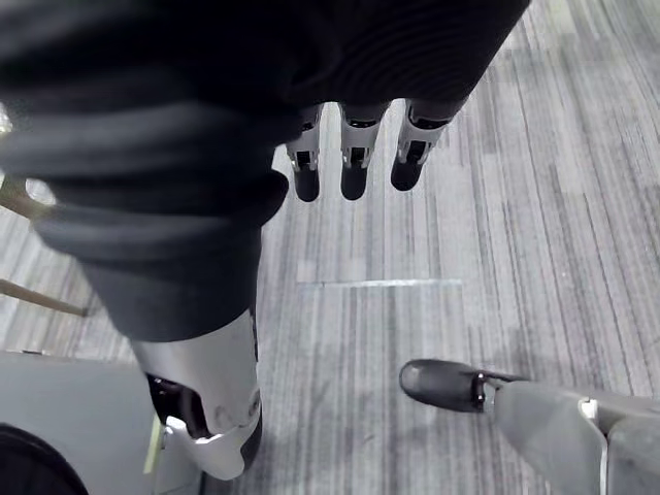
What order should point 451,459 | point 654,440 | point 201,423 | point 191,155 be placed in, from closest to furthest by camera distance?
point 191,155, point 201,423, point 654,440, point 451,459

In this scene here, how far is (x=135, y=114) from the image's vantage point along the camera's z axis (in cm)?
4.1

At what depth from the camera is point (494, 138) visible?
2.127 feet

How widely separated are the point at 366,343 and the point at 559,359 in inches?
11.70

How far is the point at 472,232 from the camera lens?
585mm

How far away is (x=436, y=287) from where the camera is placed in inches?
22.19

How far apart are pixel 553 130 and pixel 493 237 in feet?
0.89

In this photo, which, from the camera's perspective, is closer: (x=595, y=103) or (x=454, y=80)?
(x=454, y=80)

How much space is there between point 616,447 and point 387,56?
0.25 m

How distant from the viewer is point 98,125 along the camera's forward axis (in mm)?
41

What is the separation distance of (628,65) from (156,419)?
1106 millimetres

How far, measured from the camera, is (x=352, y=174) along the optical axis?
6.96 inches

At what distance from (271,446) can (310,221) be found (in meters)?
0.44

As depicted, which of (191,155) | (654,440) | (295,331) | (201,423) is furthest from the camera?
(295,331)

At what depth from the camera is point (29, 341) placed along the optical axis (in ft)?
2.76

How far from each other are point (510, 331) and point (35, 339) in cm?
112.4

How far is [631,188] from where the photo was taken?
0.55 m

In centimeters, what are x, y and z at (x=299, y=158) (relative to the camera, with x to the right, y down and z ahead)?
(-1.0, -4.9, 15.3)

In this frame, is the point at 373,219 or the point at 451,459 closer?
the point at 451,459

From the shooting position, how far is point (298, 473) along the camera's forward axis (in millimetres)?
514

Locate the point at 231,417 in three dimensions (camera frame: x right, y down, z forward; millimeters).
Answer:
(-20, 35, 69)

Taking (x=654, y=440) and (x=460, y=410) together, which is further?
(x=460, y=410)

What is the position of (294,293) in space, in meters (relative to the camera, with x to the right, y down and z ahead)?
(-0.054, 0.070, 0.637)
